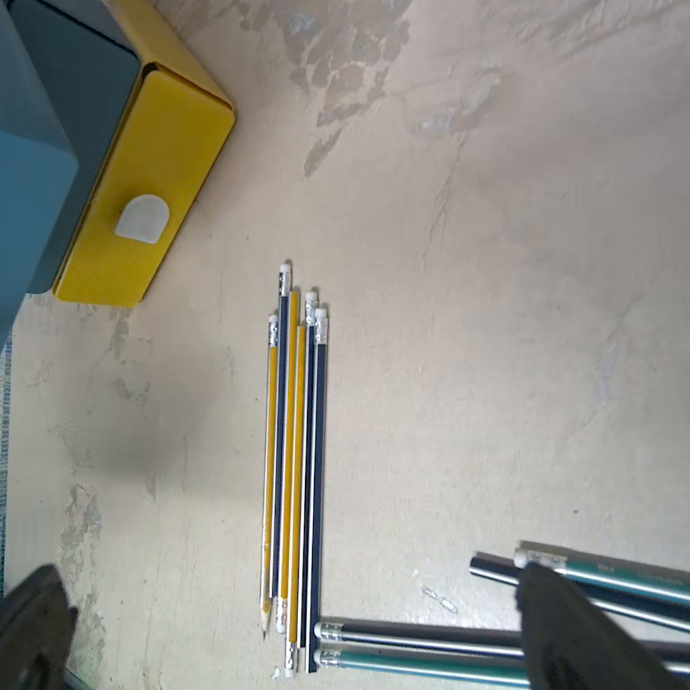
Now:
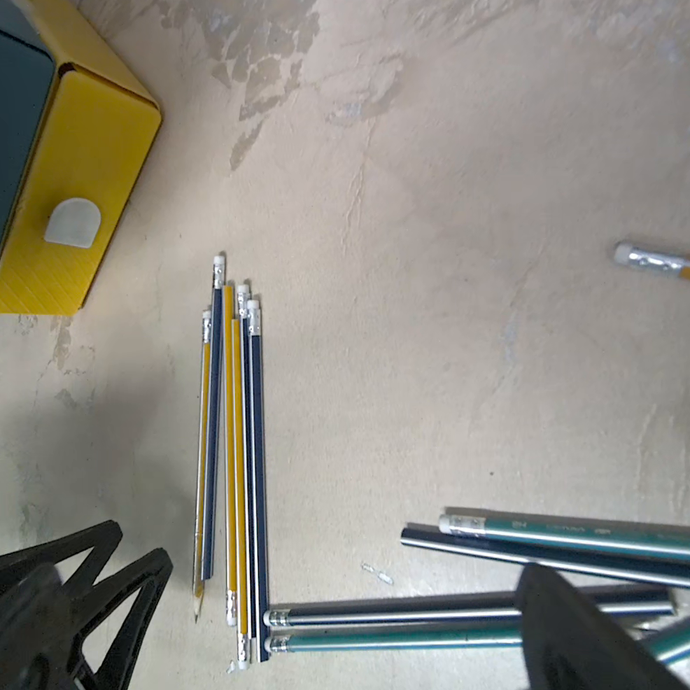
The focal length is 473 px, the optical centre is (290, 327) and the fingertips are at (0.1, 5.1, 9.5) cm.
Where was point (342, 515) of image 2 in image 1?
[404, 535]
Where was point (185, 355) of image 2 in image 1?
[245, 358]
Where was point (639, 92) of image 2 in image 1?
out of view
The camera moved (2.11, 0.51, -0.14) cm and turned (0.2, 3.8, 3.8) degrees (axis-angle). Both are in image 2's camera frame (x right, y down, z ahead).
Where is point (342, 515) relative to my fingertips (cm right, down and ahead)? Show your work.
In image 1: (404, 535)
Lens distortion: small
Corrected for the turn = (404, 535) rotated by (-0.2, -3.8, -3.8) degrees = (385, 527)
Shift in x = 385 − 342 = 43 px
Pixels from centre = 385 − 290 = 95 px
Depth = (focal length × move right − pixels from centre × move ahead) ÷ shift = (473 × 2.11 − 95 × (-0.14)) ÷ 43 = (998.03 − (-13.3)) ÷ 43 = 1011.33 ÷ 43 = 23.5 cm
Right of the camera ≈ 2.6 cm
Down from the camera ≈ 8.7 cm
From the fingertips = (right, down, depth) − fingertips = (2.6, 8.7, 23.5) − (0.1, 5.1, 9.5) = (2.5, 3.6, 14.0) cm
Is that point where the fingertips would close? no
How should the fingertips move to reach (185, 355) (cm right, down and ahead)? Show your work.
In image 1: (245, 358)
Lens distortion: small
Corrected for the turn = (245, 358) rotated by (-0.2, -3.8, -3.8) degrees = (215, 364)
Shift in x = 215 − 185 = 30 px
Pixels from centre = 215 − 290 = -75 px
Depth = (focal length × move right − pixels from centre × move ahead) ÷ shift = (473 × 2.11 − (-75) × (-0.14)) ÷ 30 = (998.03 − 10.5) ÷ 30 = 987.53 ÷ 30 = 32.9 cm
Right of the camera ≈ -7.4 cm
Down from the camera ≈ 1.8 cm
From the fingertips = (right, down, depth) − fingertips = (-7.4, 1.8, 32.9) − (0.1, 5.1, 9.5) = (-7.5, -3.3, 23.4) cm
Is that point where the fingertips would close? no
